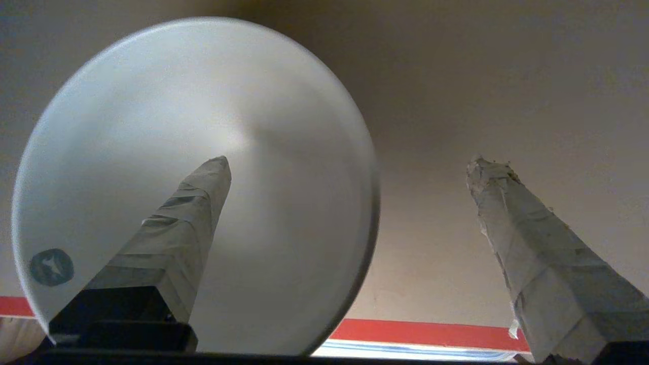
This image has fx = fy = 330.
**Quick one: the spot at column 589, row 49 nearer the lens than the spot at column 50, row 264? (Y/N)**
N

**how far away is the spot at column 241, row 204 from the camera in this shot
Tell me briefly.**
15 centimetres.

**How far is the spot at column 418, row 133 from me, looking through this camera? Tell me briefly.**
About 16 centimetres from the camera.

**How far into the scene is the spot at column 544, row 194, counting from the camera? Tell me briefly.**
15 centimetres from the camera.

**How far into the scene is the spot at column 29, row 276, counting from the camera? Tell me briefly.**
Roughly 10 centimetres from the viewpoint.

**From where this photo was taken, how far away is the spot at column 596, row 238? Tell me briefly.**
Maybe 14 centimetres.

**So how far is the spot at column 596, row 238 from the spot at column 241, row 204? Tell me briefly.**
Looks like 16 centimetres.

